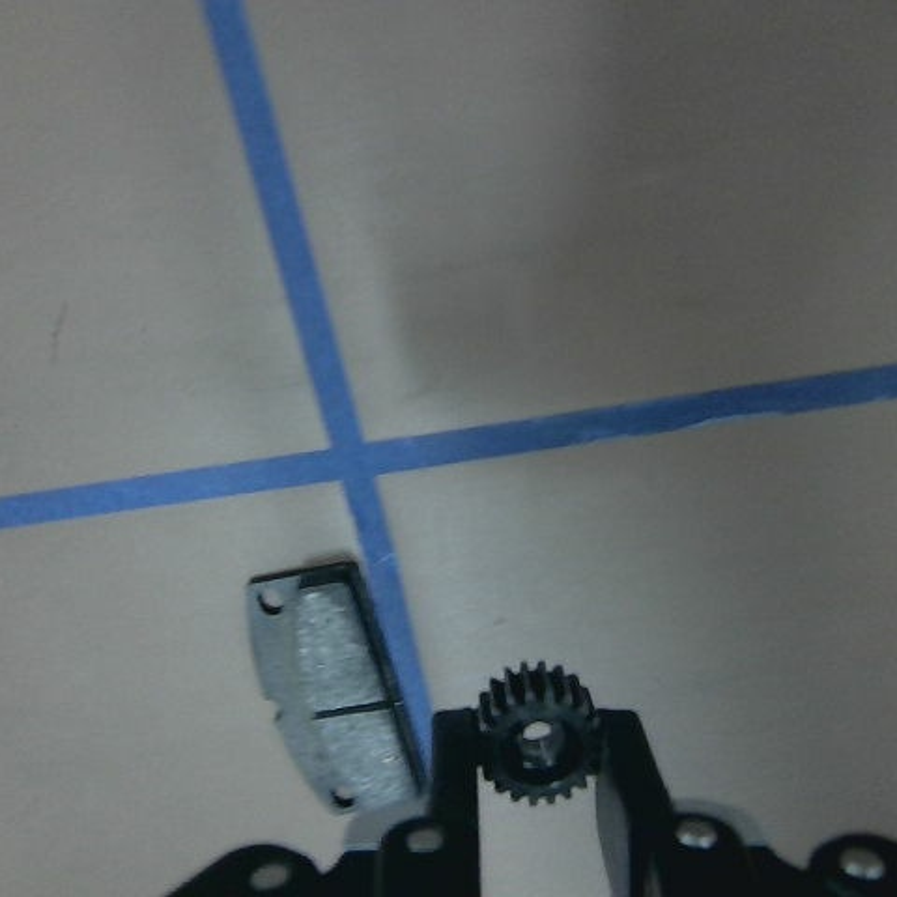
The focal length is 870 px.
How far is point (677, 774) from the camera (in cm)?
28.2
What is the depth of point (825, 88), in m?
0.210
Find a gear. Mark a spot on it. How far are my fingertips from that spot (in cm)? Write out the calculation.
Where the fingertips would meet: at (535, 762), depth ~ 16.0 cm
Gear: at (527, 742), depth ~ 15.4 cm
Ahead = object depth - fingertip depth = 15.4 - 16.0 = -0.6 cm
Right of the fingertips ~ -0.2 cm
Down from the fingertips ~ -0.6 cm
Straight-line distance = sqrt(ahead**2 + right**2 + down**2) = sqrt((-0.6)**2 + (-0.2)**2 + (-0.6)**2) = 0.9 cm
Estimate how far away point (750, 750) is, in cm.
27.8
